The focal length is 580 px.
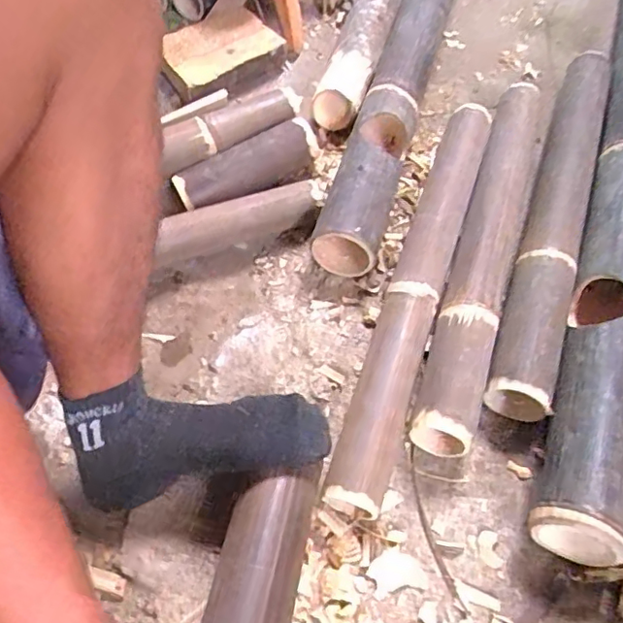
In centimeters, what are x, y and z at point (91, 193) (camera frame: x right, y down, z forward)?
(-13.3, -7.1, 35.1)

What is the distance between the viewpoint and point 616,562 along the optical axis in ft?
1.570

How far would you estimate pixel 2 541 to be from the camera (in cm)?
26.3

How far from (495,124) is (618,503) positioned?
1.650ft

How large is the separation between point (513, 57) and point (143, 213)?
0.750 metres

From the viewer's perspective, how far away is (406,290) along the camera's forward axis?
0.603m

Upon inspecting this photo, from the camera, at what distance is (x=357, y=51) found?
2.567 ft

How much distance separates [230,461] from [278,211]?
33.6 centimetres

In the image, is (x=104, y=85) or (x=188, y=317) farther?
(x=188, y=317)

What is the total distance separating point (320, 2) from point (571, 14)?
0.469 metres

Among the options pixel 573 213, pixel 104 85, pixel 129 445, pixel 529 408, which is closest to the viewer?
pixel 104 85

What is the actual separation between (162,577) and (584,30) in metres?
0.971

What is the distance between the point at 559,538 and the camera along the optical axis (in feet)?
1.612

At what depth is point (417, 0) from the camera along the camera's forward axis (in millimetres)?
891

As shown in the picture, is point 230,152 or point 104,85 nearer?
point 104,85

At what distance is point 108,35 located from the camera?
29.0 cm

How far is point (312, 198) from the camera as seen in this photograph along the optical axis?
70.5 cm

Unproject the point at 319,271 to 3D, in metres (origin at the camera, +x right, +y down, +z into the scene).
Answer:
(0.010, -0.047, 0.683)

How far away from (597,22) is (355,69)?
415 millimetres

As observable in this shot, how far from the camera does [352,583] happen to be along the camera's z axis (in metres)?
0.502

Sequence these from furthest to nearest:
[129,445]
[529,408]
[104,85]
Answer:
[529,408], [129,445], [104,85]

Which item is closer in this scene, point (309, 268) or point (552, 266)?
point (552, 266)

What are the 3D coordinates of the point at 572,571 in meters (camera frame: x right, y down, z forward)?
(0.229, 0.228, 0.513)
